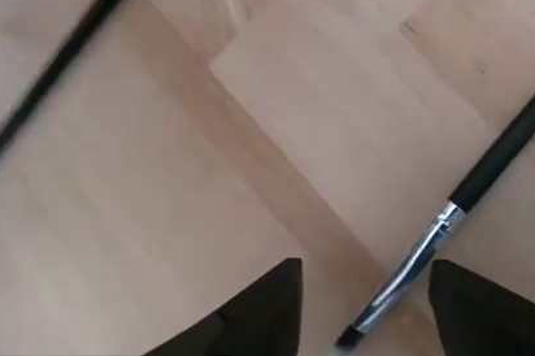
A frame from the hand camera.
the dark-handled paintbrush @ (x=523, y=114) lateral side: right
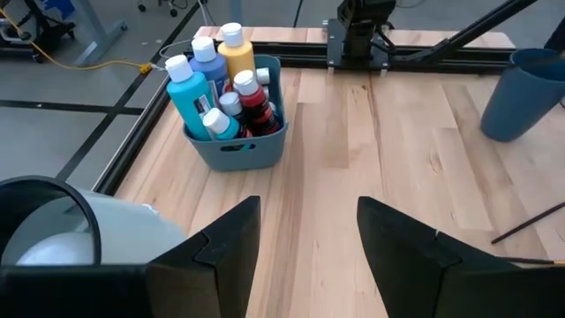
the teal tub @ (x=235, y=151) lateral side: left
